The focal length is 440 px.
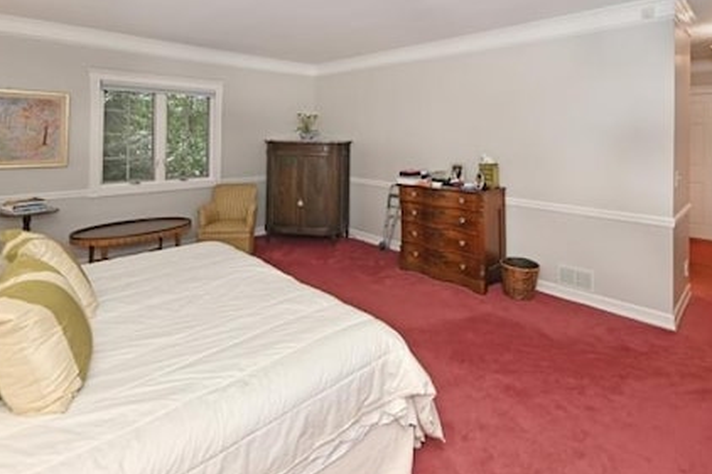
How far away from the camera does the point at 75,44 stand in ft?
13.4

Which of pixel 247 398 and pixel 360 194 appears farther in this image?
pixel 360 194

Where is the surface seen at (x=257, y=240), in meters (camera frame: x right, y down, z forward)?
(-1.26, 0.02, 5.62)

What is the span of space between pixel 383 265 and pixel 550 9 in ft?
9.14

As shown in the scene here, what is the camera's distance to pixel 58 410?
48.4 inches

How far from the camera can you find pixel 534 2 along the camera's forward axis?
3209 mm

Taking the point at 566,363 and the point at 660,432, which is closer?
the point at 660,432

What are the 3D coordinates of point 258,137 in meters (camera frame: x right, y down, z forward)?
(-1.26, -1.31, 5.64)

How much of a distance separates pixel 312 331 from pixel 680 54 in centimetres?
354

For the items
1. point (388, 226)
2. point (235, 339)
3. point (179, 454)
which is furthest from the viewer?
point (388, 226)

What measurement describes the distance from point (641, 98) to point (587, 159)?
59 centimetres

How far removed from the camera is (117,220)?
4656mm

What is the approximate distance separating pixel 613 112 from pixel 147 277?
3519mm

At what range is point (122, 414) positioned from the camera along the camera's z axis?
124cm

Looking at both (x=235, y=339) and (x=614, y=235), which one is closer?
(x=235, y=339)

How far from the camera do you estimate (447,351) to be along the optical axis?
115 inches

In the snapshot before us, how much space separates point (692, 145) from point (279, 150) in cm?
556

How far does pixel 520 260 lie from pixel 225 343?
317cm

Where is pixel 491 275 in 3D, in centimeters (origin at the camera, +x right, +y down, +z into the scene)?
(123, 34, 406)

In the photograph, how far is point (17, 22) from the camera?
3714mm

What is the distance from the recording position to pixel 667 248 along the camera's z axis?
3.31m

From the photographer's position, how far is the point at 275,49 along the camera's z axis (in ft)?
16.1

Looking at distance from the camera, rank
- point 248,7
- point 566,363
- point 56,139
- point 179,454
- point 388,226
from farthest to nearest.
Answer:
point 388,226, point 56,139, point 248,7, point 566,363, point 179,454
